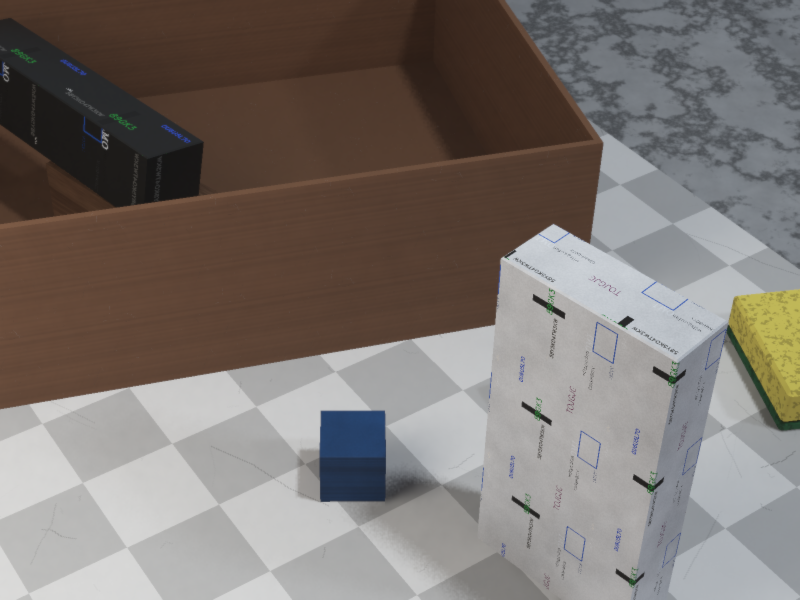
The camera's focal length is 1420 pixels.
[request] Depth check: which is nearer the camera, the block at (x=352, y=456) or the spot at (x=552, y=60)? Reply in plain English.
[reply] the block at (x=352, y=456)
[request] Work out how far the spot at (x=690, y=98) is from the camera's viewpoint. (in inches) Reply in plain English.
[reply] Roughly 96.2 inches from the viewpoint.
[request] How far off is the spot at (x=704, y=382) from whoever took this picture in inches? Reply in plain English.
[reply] Roughly 22.9 inches.
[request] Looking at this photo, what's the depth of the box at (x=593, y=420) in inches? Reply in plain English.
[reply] 23.7 inches, roughly.
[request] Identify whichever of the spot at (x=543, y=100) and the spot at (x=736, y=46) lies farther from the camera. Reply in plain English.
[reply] Farther: the spot at (x=736, y=46)
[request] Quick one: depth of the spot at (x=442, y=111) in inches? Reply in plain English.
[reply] The spot at (x=442, y=111) sits about 39.8 inches away.
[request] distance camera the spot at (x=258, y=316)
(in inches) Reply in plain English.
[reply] The spot at (x=258, y=316) sits about 30.9 inches away.
